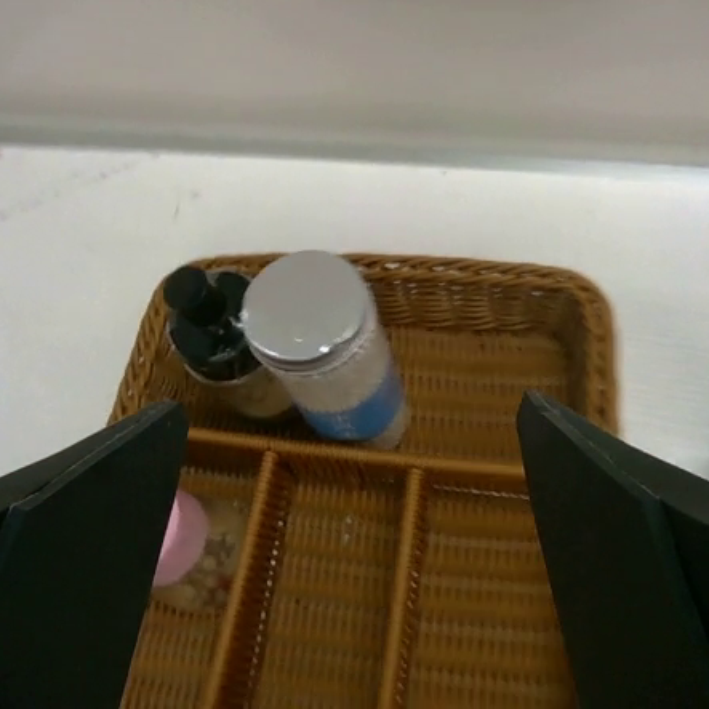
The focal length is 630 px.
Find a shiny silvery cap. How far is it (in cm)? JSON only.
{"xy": [306, 304], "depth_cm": 28.0}
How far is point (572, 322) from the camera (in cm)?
38.1
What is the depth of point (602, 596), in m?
0.097
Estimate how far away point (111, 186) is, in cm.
56.5
